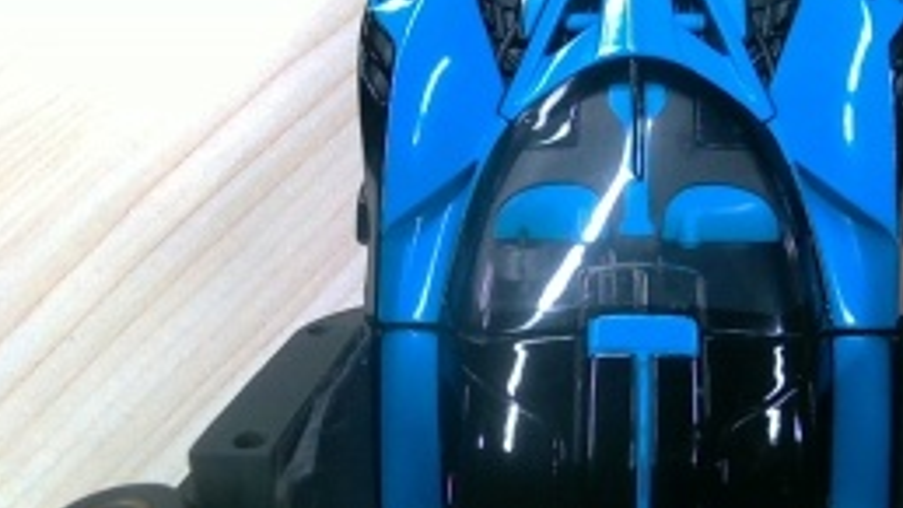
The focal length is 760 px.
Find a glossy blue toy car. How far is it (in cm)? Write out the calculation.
Location: (638, 50)
Edge pixels: (365, 306), (901, 306)
Span in the image = 901 - 365 = 536 px
Actual span ~ 5.8 cm
Depth = focal length * actual span / span in the image = 760 * 5.8 / 536 = 8.2 cm
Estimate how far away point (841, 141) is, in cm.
8.1
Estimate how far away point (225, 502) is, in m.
0.064
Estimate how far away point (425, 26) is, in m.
0.084
